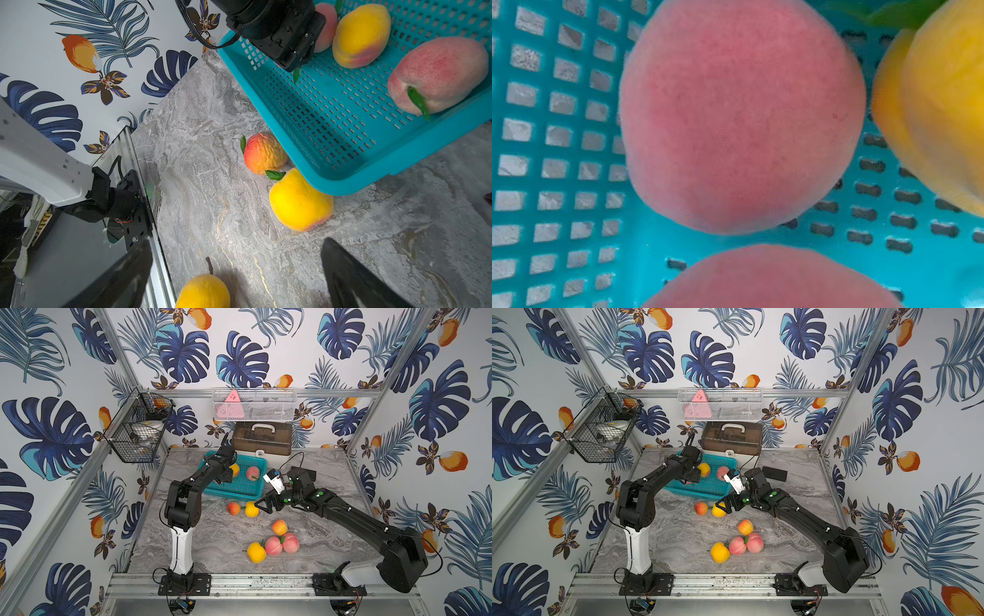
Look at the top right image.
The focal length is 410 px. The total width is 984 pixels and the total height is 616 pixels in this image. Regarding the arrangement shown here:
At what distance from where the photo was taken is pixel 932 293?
143mm

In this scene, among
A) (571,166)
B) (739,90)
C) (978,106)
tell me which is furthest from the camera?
(571,166)

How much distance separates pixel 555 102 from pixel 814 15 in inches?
3.59

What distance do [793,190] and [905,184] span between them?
2.46 inches

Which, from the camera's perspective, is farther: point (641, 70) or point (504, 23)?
point (504, 23)

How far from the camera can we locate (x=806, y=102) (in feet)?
0.34

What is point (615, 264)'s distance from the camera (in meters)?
0.17

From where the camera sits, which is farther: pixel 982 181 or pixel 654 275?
pixel 654 275

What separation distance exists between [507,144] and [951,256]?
155 mm

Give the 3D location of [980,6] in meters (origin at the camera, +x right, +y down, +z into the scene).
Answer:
(0.050, -0.028, 0.081)

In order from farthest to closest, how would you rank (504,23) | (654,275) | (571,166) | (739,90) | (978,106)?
(654,275) → (571,166) → (504,23) → (739,90) → (978,106)

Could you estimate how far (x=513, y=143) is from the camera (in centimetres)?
13.5

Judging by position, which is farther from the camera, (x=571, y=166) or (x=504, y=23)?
(x=571, y=166)

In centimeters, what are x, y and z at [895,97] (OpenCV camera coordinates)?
(4.4, -1.4, 11.1)

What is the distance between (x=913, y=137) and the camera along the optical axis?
102 mm

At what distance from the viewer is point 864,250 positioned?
0.15 meters

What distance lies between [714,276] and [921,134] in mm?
59

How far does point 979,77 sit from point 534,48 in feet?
0.42

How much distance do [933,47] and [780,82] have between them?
1.42 inches

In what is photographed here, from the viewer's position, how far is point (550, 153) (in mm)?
146

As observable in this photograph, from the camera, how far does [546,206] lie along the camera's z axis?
0.15 m

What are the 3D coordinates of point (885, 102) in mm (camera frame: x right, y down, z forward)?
(43, -14, 117)

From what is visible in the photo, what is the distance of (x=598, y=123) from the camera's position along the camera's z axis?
0.16 metres
